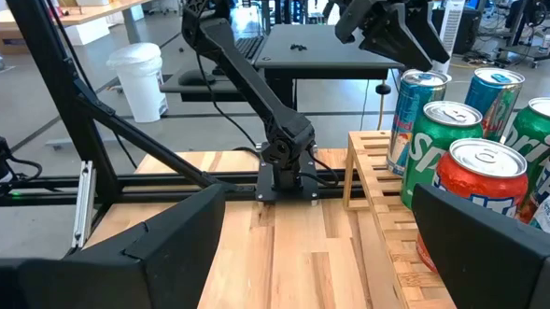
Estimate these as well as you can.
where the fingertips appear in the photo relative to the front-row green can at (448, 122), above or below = below
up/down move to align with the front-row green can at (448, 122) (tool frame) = 2.5 cm down
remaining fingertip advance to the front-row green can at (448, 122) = 17.3 cm
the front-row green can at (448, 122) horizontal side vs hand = right
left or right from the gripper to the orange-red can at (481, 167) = right
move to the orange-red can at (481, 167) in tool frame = 12.9 cm right, 4.0 cm down, 10.6 cm forward
